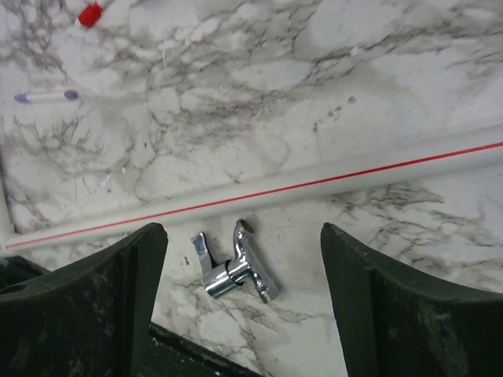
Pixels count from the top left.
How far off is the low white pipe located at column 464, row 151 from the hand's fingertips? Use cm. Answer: 17
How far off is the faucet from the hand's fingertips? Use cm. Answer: 15
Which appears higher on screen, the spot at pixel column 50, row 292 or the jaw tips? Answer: the jaw tips
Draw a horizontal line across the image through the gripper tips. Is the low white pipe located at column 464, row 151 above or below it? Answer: above
